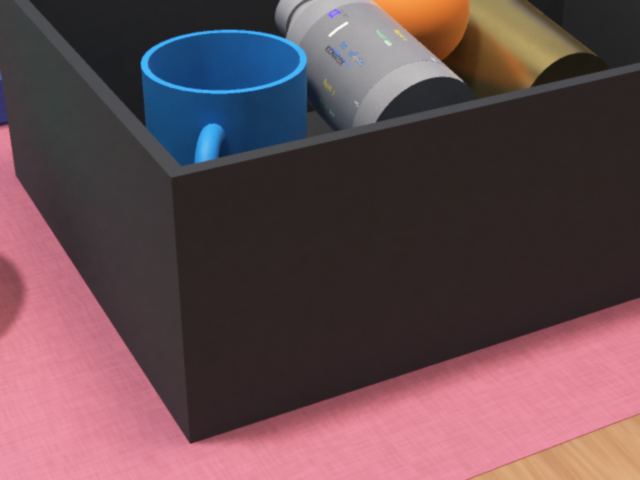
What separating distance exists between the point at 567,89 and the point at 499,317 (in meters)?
0.11

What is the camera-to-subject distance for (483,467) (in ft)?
1.53

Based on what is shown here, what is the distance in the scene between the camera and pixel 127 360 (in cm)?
52.7

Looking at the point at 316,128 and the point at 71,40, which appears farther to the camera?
the point at 316,128

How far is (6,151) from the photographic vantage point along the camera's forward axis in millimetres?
703

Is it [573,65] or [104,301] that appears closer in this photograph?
[104,301]

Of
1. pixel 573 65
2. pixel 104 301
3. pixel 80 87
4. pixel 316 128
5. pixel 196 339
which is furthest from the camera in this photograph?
pixel 316 128

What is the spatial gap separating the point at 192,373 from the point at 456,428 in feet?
0.36

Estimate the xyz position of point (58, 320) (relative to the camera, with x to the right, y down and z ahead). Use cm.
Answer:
(-12.1, 3.7, 55.3)

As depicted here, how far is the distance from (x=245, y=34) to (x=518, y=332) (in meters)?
0.19

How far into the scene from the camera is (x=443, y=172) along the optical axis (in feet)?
1.56

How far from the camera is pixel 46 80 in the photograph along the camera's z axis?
1.813 feet

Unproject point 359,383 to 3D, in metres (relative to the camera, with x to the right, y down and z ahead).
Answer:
(0.017, 0.061, 0.508)

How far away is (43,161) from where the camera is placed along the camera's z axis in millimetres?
601

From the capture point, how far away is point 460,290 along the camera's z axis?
1.675ft

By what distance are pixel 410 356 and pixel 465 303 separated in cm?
3.3

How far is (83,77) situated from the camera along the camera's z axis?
0.49 meters
